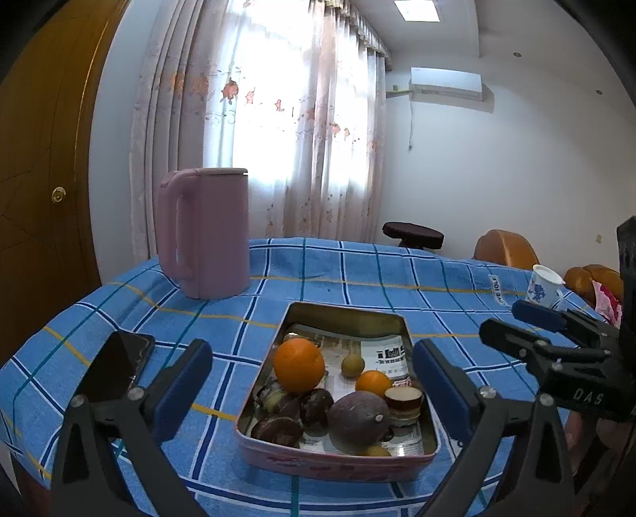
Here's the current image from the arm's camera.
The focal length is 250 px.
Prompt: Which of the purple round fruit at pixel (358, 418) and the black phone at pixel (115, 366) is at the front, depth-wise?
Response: purple round fruit

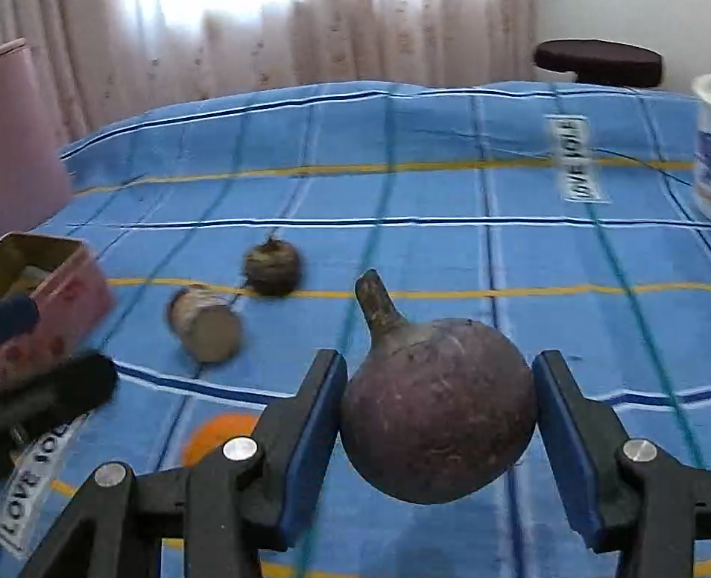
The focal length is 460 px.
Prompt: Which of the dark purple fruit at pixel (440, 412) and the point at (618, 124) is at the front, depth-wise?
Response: dark purple fruit at pixel (440, 412)

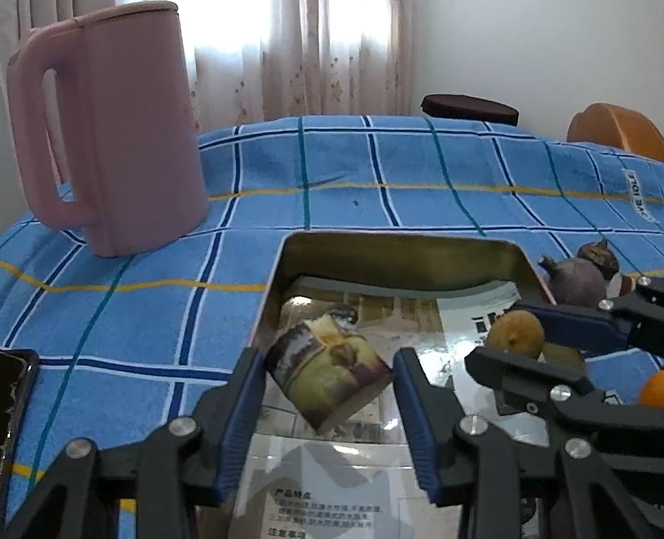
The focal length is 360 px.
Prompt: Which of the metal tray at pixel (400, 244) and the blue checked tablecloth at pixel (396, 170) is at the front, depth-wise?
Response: metal tray

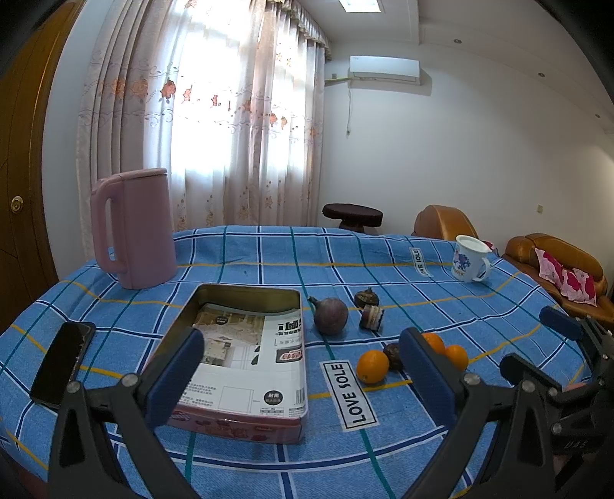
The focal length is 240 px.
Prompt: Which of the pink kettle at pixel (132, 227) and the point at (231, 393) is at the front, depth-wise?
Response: point at (231, 393)

